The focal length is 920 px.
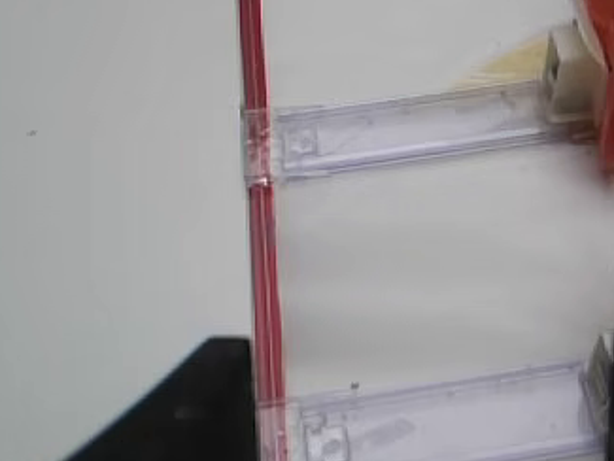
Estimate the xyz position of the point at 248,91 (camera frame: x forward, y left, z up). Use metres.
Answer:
(0.433, 0.027, 0.064)

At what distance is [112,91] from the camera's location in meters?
0.445

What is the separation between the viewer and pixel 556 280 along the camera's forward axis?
1.177ft

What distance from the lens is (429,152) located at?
0.400 meters

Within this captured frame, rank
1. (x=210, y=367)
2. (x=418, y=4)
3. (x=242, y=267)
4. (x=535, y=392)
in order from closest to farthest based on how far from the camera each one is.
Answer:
1. (x=210, y=367)
2. (x=535, y=392)
3. (x=242, y=267)
4. (x=418, y=4)

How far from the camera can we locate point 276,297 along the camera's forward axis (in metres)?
0.375

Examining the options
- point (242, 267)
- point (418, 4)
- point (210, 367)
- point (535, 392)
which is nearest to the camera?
point (210, 367)

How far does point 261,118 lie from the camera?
42.3cm

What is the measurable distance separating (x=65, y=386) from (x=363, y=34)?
20.5 centimetres

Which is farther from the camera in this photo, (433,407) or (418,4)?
(418,4)

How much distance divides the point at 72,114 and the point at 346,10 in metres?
0.137

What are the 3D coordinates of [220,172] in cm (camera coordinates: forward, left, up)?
(41.1, 3.7, 2.5)

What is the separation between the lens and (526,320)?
0.352 meters

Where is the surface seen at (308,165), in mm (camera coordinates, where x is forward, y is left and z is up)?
(406, -1, 28)

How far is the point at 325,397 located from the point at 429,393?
0.127 feet

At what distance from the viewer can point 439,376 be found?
0.346 meters

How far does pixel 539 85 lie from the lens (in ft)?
1.341

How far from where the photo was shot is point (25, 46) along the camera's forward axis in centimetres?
46.9

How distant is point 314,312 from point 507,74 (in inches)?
5.68

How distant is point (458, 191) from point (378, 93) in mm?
66

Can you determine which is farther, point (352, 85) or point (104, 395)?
point (352, 85)

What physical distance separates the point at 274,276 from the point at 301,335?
2.9cm

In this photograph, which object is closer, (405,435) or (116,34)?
(405,435)
